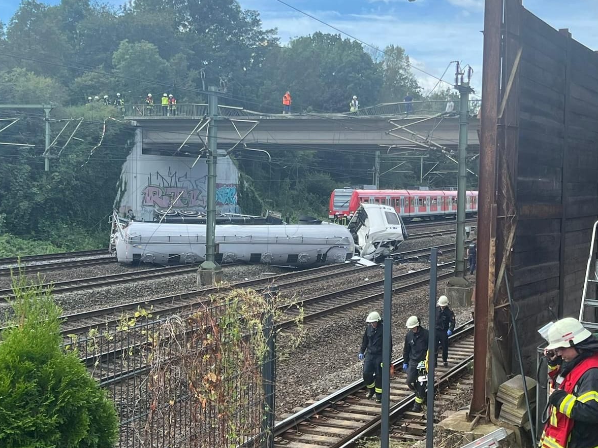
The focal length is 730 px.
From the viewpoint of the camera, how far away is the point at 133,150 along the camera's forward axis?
41603 mm

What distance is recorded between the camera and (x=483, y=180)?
776cm

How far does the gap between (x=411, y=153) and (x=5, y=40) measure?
96.4ft

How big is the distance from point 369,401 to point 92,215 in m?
32.7

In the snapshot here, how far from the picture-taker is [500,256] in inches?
308

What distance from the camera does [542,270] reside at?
901 centimetres

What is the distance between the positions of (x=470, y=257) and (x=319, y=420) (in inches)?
661

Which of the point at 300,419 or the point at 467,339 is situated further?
the point at 467,339

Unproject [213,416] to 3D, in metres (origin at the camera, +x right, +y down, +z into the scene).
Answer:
(-0.66, 1.48, 5.60)

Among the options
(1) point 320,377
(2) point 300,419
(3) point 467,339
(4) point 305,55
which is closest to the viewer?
(2) point 300,419

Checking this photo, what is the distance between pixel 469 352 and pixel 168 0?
219 ft

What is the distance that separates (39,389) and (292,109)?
64938mm

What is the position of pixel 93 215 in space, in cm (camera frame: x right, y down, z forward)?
(-1138, -48, 4065)

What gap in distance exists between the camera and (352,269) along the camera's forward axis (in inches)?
1035

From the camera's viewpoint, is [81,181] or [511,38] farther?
[81,181]

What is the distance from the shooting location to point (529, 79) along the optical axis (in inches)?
324

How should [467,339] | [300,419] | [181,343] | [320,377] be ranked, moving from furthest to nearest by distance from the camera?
[467,339], [320,377], [300,419], [181,343]

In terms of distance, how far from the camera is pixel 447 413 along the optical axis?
378 inches

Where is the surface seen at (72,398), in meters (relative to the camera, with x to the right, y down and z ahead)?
(-1.32, 1.02, 4.28)

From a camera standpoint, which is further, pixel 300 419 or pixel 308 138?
pixel 308 138

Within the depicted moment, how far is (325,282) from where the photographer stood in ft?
76.3

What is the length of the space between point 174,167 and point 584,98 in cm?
3488

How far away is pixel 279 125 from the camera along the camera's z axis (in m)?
35.5
